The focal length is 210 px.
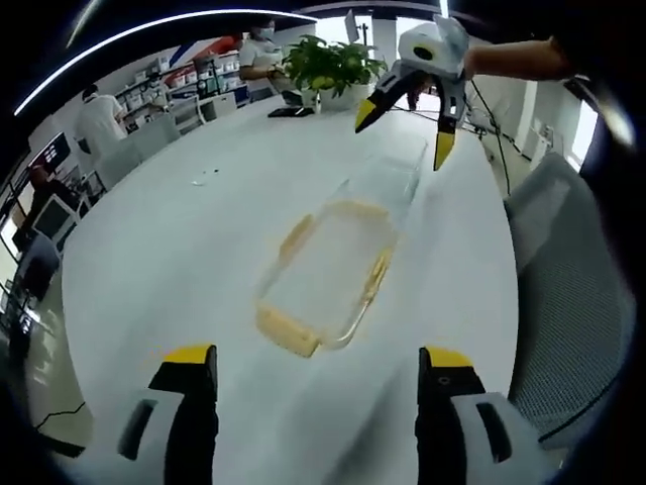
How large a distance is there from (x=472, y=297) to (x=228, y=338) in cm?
26.8

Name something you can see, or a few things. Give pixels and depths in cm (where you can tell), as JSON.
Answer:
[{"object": "grey mesh chair", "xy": [570, 293]}, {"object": "potted plant", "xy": [329, 66], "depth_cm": 54.2}, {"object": "white desk", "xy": [172, 253], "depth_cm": 26.4}, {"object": "clear plastic food container", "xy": [329, 276]}]

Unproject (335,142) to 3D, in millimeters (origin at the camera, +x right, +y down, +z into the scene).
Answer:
(37, -253, 460)

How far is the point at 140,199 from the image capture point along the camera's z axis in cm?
39.5

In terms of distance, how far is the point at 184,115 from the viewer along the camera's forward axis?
2078mm

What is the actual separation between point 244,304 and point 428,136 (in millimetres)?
632

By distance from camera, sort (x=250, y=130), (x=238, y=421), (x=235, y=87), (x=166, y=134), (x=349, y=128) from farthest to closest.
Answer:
(x=235, y=87), (x=166, y=134), (x=250, y=130), (x=349, y=128), (x=238, y=421)

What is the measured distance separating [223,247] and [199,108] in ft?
10.500

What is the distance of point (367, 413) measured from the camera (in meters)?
0.136

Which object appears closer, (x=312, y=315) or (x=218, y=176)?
(x=312, y=315)

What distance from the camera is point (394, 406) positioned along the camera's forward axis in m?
0.138

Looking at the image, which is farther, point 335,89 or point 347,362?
point 335,89

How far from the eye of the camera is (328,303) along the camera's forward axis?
207 mm

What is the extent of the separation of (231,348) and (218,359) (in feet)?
0.061

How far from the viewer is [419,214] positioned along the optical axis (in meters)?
0.284

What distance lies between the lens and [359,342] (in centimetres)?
18.0

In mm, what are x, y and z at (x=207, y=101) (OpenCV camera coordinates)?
(-1633, -2157, 2219)

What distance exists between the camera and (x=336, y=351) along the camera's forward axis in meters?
0.176
